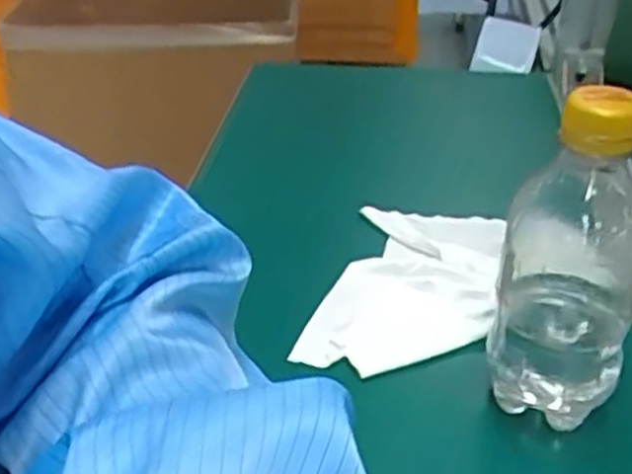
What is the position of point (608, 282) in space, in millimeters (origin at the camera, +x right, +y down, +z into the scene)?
(146, 23, 401)

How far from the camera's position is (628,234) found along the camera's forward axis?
13.93 inches

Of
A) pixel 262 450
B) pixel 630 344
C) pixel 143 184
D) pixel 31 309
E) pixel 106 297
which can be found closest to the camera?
pixel 262 450

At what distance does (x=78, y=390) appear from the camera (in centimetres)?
25.5

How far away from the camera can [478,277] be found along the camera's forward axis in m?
0.463

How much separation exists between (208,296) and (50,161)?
0.081 m

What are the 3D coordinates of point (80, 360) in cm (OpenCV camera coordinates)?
(-7.9, 4.2, 26.0)

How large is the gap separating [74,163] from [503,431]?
248mm

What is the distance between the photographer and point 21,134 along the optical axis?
29.9 cm

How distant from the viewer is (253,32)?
1.450 metres

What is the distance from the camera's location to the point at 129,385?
254 millimetres

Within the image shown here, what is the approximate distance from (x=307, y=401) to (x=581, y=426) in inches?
8.36

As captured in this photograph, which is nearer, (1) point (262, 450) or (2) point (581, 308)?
(1) point (262, 450)

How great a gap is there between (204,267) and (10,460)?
0.102m

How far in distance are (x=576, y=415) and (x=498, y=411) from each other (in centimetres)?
3.7

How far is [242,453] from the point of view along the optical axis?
0.201 m

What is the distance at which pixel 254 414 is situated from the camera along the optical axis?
0.706 feet

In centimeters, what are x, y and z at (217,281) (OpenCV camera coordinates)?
(-3.9, 1.8, 31.4)

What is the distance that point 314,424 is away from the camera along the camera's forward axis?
0.742 feet

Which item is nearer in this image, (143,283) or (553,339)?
(143,283)

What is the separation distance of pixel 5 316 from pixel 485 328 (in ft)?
0.952

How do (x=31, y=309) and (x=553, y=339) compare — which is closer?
(x=31, y=309)

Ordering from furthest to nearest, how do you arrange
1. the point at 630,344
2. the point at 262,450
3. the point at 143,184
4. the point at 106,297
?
the point at 630,344 → the point at 143,184 → the point at 106,297 → the point at 262,450
